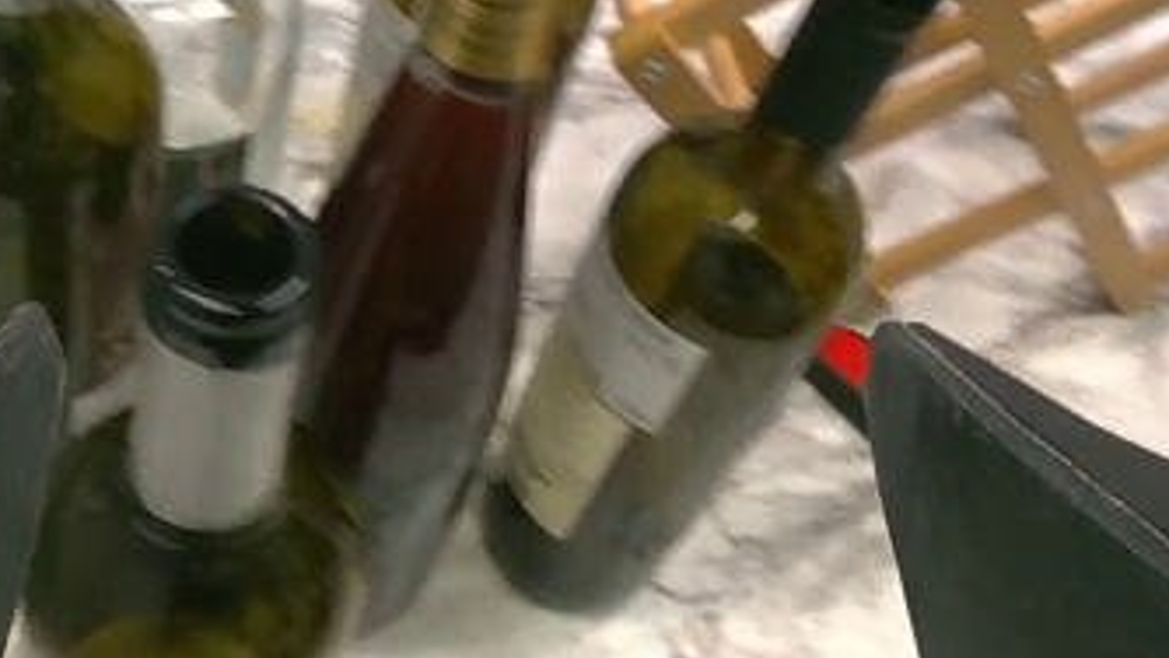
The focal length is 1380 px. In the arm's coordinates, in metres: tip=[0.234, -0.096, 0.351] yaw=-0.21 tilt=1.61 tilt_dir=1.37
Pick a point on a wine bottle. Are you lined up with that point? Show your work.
Wine bottle: pixel (15, 89)
Where the gripper would land, going straight down: below the image
Error right in the image ≈ -0.089 m
Error up in the image ≈ 0.155 m
Image right, in the arm's axes = (cos(yaw), sin(yaw)) = (cos(-0.21), sin(-0.21)) = (0.978, -0.208)
Image up, in the arm's axes = (-sin(yaw), cos(yaw)) = (0.208, 0.978)
Move = error right × image right + error up × image up = -0.089 × (0.978, -0.208) + 0.155 × (0.208, 0.978) = (-0.055, 0.170) m
New position = tip + move = (0.234, -0.096) + (-0.055, 0.170) = (0.179, 0.074) m
Distance to move = √((-0.055)² + 0.170²) = 0.179 m
Lined up (within 0.02 m)? 0.179 ≥ 0.02, so no
